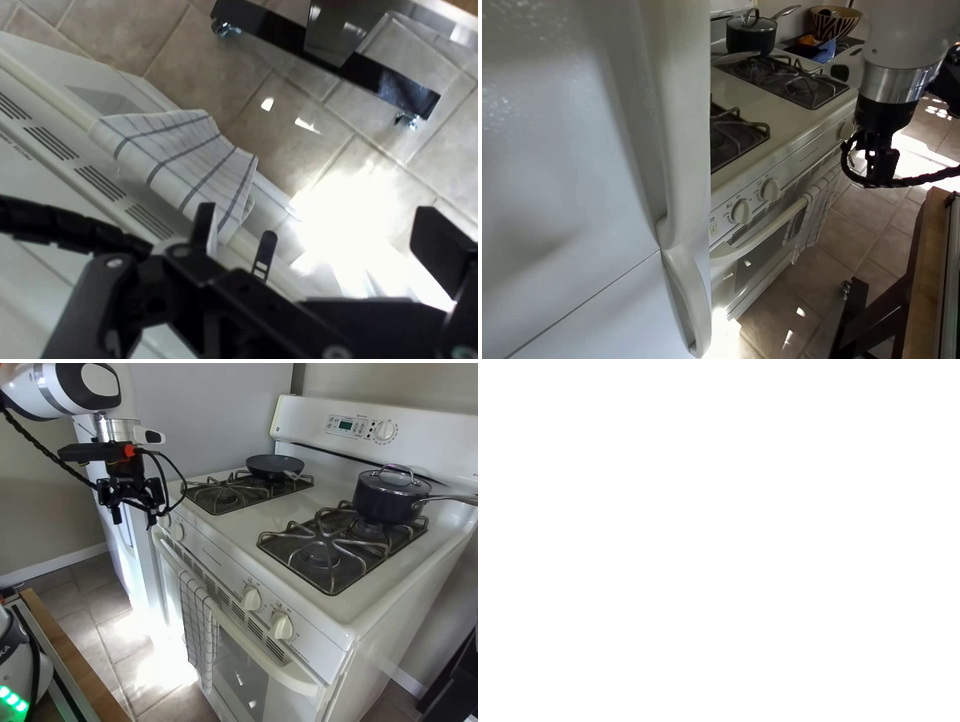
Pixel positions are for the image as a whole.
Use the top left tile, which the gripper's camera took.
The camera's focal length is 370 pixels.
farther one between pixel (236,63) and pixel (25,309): Pixel (236,63)
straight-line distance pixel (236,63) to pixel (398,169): 456 millimeters
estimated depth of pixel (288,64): 848 millimeters
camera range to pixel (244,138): 877 millimeters
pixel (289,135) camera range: 865 millimeters
